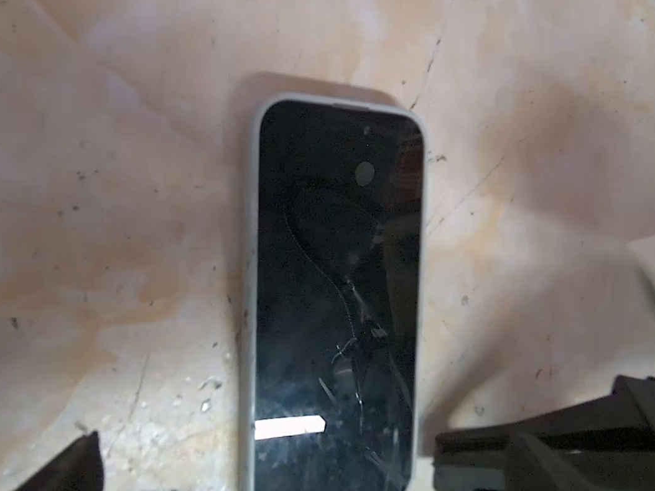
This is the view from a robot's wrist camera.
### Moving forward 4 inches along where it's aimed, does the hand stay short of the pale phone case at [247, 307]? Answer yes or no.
No.

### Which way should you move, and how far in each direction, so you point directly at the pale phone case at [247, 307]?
0.7 inches to the left / 0.1 inches up.

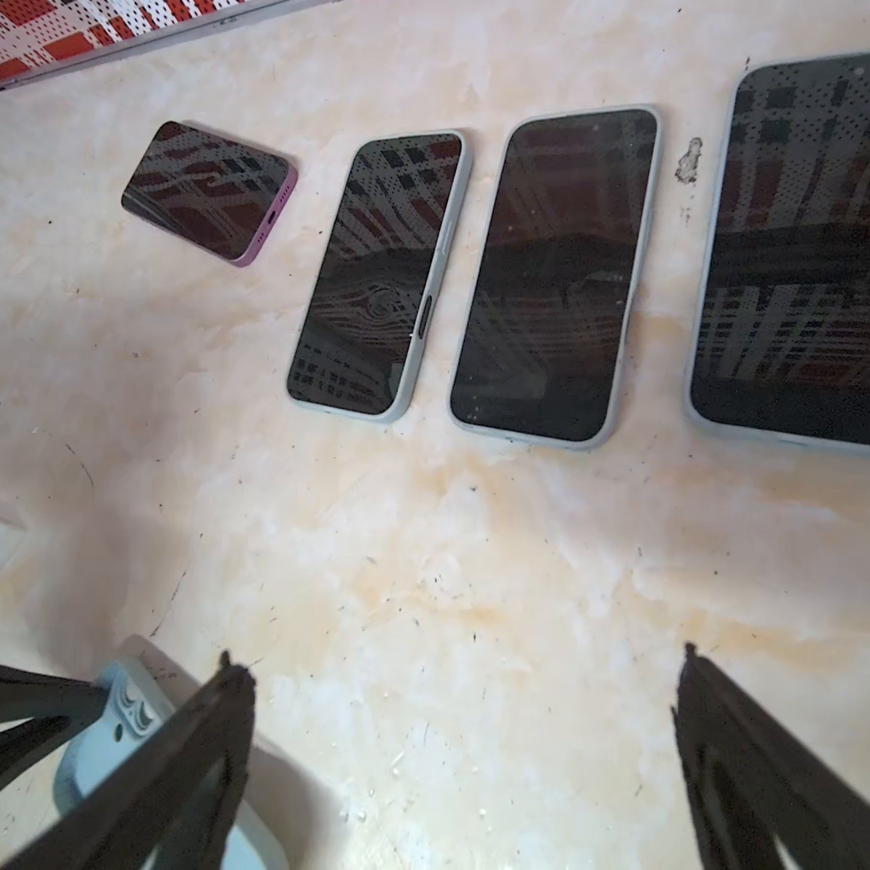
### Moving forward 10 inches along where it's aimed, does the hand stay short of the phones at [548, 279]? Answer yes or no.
No.

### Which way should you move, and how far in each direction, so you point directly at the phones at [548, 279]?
1.6 inches to the right / 1.7 inches up.

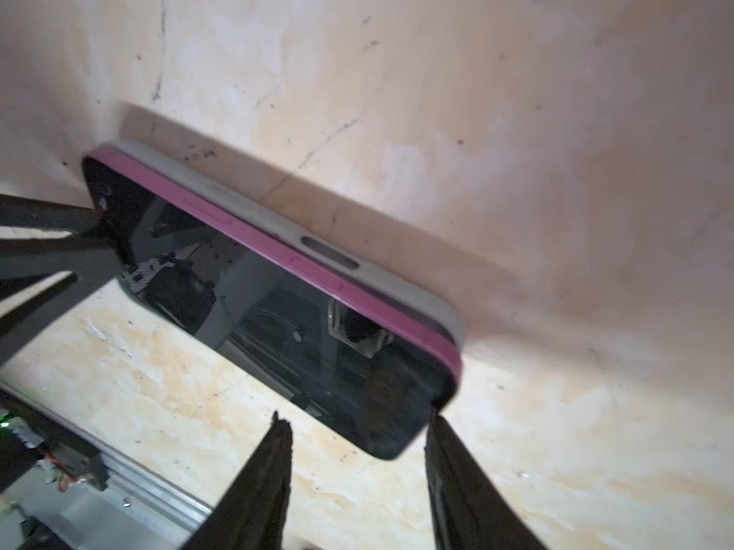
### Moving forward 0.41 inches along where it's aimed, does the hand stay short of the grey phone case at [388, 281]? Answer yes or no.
Yes.

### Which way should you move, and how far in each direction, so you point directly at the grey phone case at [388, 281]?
0.4 inches to the right / 1.5 inches up.

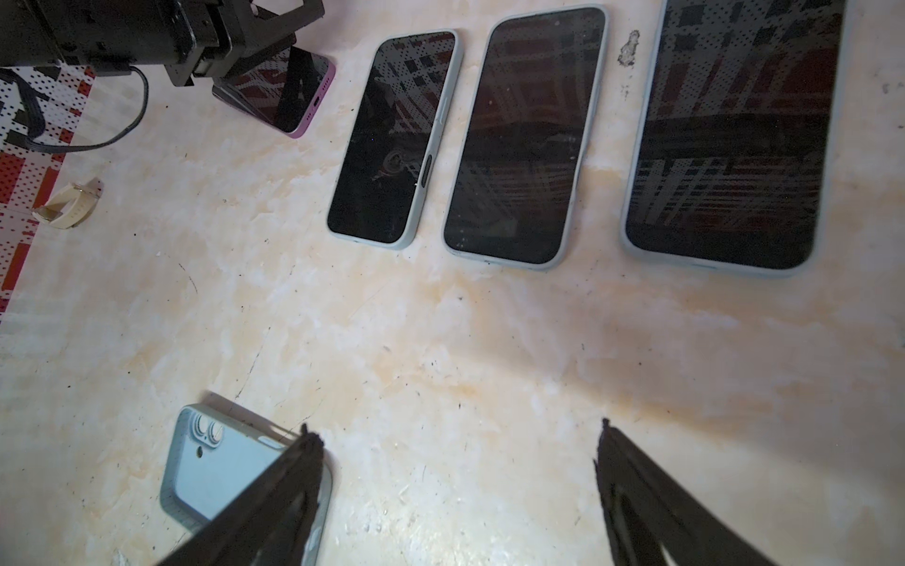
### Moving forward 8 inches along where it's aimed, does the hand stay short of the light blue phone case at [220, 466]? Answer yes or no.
No.

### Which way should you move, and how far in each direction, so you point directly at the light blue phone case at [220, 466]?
6.9 inches to the left / 5.4 inches down.

